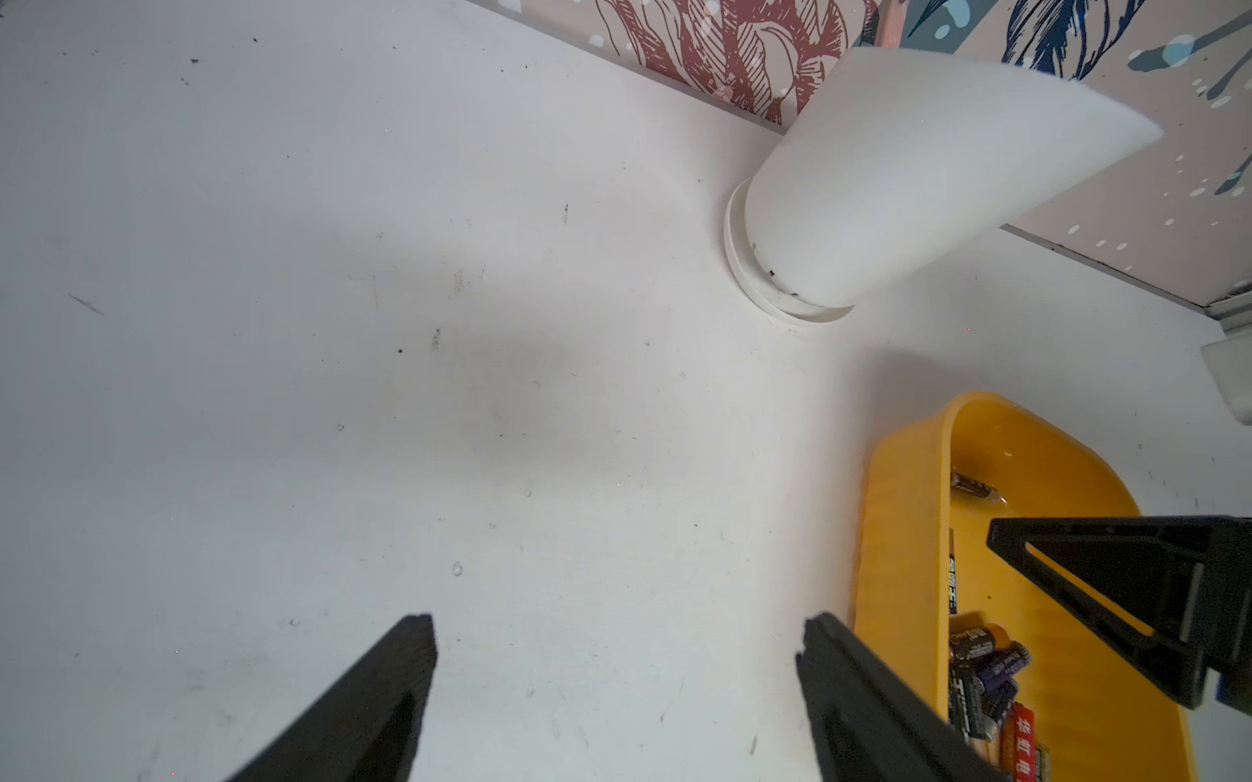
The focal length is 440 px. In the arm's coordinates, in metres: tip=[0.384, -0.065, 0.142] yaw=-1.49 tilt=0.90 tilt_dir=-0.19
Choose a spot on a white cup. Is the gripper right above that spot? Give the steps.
White cup: at (881, 189)
Going straight down, the gripper lands at: (532, 600)
Error right in the picture ≈ 0.144 m
Error up in the picture ≈ 0.177 m
Picture right, in the arm's axes = (cos(yaw), sin(yaw)) = (cos(-1.49), sin(-1.49)) = (0.081, -0.997)
Picture up, in the arm's axes = (-sin(yaw), cos(yaw)) = (0.997, 0.081)
Move = error right × picture right + error up × picture up = 0.144 × (0.081, -0.997) + 0.177 × (0.997, 0.081) = (0.188, -0.129) m
Target = tip + move = (0.384, -0.065) + (0.188, -0.129) = (0.572, -0.194) m
Length of the move = √(0.188² + (-0.129)²) = 0.228 m
Lined up (within 0.02 m)? 0.228 ≥ 0.02, so no
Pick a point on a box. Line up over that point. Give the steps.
Box: at (900, 541)
Going straight down, the gripper lands at: (532, 600)
Error right in the picture ≈ 0.193 m
Error up in the picture ≈ 0.026 m
Picture right, in the arm's axes = (cos(yaw), sin(yaw)) = (cos(-1.49), sin(-1.49)) = (0.081, -0.997)
Picture up, in the arm's axes = (-sin(yaw), cos(yaw)) = (0.997, 0.081)
Move = error right × picture right + error up × picture up = 0.193 × (0.081, -0.997) + 0.026 × (0.997, 0.081) = (0.042, -0.190) m
Target = tip + move = (0.384, -0.065) + (0.042, -0.190) = (0.426, -0.255) m
Length of the move = √(0.042² + (-0.190)²) = 0.195 m
Lined up already (within 0.02 m)? 0.195 ≥ 0.02, so no
